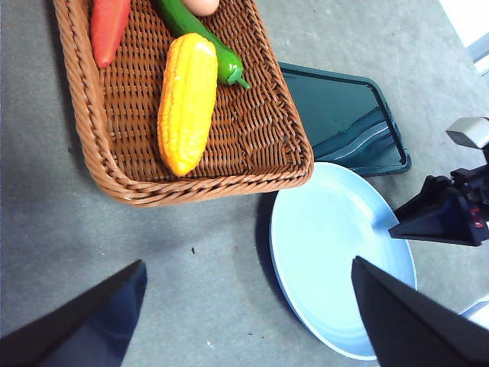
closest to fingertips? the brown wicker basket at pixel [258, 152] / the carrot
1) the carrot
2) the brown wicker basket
2

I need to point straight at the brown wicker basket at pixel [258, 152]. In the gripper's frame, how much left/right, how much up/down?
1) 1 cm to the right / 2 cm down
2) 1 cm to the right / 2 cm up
1

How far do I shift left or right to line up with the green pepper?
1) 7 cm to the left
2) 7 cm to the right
1

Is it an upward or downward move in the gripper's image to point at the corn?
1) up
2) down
1

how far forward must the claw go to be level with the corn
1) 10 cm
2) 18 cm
2

